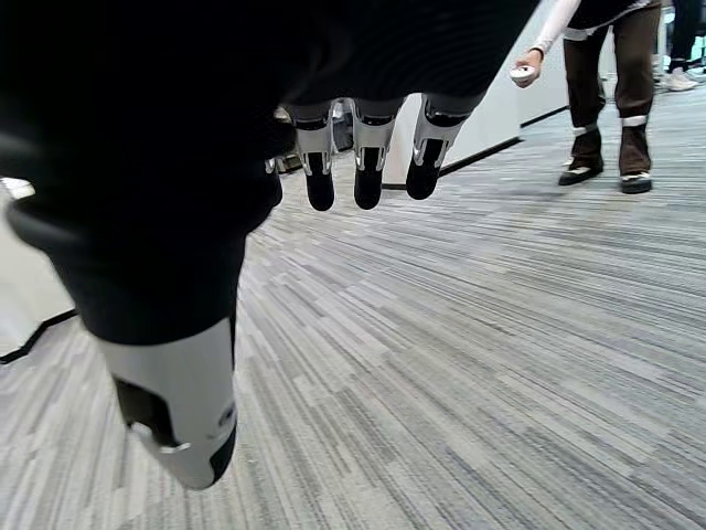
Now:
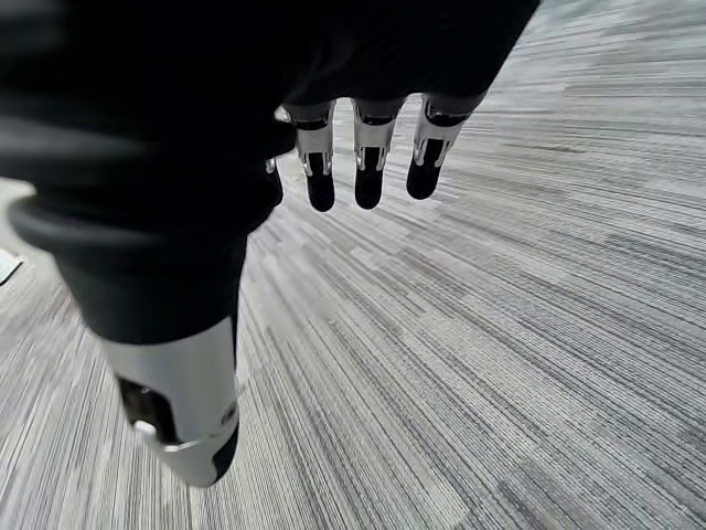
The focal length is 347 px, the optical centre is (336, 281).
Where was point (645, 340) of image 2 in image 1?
out of view
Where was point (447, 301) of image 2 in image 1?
[365, 454]
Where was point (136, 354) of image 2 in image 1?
on the gripper
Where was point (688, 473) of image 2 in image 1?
out of view
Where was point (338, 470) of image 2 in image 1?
out of view
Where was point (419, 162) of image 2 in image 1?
on the gripper
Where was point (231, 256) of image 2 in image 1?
on the gripper
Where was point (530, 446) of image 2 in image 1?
out of view
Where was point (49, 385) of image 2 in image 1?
out of view
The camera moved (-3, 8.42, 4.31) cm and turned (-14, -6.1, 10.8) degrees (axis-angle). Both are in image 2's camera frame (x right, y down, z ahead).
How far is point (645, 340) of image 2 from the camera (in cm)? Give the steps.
Same point in image 1: out of view, so can't triangulate
Depth ≈ 39.0 cm
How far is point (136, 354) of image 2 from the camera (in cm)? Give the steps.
Same point in image 1: it moves with the camera, so can't triangulate
Depth ≈ 7.1 cm
